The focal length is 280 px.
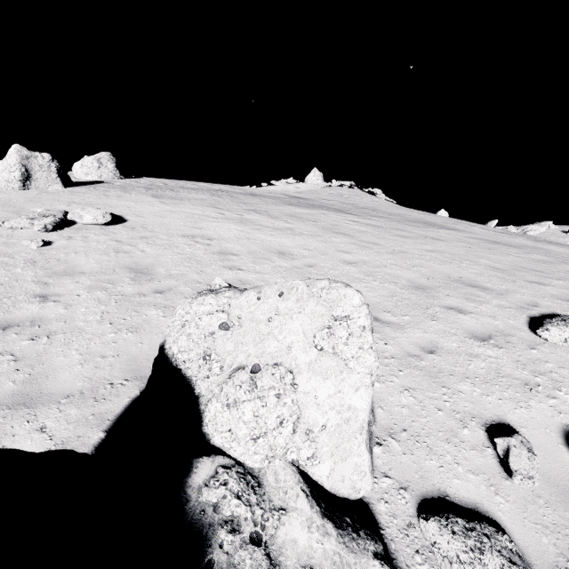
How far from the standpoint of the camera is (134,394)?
405 centimetres

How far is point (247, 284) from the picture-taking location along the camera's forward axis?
720 centimetres

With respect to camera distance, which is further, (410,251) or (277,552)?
(410,251)

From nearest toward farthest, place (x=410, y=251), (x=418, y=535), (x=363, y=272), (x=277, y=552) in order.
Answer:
(x=277, y=552), (x=418, y=535), (x=363, y=272), (x=410, y=251)

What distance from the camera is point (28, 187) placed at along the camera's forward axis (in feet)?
52.9

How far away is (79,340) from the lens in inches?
197

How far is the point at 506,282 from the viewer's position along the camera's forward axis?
28.0ft

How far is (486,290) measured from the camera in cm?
788

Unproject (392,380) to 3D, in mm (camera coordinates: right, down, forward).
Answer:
(1738, 1538, 4578)

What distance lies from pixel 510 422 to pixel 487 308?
12.0ft

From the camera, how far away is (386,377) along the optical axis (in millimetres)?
4621

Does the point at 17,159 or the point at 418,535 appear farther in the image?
the point at 17,159

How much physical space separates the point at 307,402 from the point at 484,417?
9.87ft

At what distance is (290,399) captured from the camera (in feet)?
8.96

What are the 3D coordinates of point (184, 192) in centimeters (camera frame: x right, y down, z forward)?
(-674, -620, 1917)

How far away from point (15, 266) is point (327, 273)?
8240 mm

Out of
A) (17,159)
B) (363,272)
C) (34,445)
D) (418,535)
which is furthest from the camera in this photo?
(17,159)

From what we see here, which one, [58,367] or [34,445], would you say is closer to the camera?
[34,445]

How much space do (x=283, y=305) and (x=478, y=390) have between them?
3646 millimetres

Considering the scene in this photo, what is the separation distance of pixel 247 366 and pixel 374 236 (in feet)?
35.4

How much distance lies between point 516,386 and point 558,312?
12.8 feet

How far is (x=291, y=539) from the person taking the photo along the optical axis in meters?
2.24

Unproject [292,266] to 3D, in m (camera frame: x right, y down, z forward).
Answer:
(0.22, -0.54, 8.46)
